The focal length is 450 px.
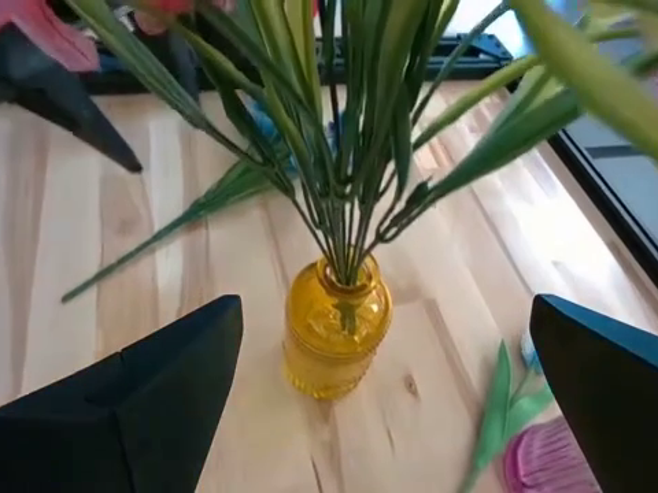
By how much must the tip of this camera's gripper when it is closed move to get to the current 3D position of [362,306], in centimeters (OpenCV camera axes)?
(0.2, 1.5, 13.6)

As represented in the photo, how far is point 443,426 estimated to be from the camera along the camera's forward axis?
1.043 feet

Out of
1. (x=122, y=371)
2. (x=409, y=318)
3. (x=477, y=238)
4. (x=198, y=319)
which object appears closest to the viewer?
(x=122, y=371)

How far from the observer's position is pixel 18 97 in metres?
0.242

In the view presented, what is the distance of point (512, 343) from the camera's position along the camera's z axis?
364mm

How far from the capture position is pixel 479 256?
0.414m

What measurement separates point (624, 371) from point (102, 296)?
0.353m

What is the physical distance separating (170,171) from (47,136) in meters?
0.123

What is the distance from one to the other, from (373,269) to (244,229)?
0.186m

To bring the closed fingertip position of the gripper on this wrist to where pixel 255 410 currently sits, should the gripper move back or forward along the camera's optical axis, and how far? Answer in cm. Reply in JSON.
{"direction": "forward", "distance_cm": 20.3}

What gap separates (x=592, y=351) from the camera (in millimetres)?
81

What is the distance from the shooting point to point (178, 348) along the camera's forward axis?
78 millimetres

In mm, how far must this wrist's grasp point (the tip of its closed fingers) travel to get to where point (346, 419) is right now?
231

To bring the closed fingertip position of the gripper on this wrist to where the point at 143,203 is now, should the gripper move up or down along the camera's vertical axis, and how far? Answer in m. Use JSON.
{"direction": "up", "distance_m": 0.056}

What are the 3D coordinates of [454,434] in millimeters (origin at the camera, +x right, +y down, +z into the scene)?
(91, 136, 316)

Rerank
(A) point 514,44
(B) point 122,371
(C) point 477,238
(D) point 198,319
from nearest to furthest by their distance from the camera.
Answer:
(B) point 122,371
(D) point 198,319
(C) point 477,238
(A) point 514,44

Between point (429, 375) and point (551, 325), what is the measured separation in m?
0.260

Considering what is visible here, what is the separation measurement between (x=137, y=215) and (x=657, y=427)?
39.6 cm

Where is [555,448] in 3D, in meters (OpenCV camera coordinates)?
(0.136, 0.121, 0.259)

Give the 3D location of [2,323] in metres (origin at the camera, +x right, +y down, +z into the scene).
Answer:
(-0.230, 0.055, 0.326)

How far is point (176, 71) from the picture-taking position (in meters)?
0.293

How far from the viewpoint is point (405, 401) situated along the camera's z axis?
326mm

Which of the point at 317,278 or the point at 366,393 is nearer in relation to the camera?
the point at 317,278

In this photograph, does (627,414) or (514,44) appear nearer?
(627,414)

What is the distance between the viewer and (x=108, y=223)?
38.6 cm

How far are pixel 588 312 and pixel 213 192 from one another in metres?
0.363

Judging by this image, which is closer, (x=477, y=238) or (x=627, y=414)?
(x=627, y=414)
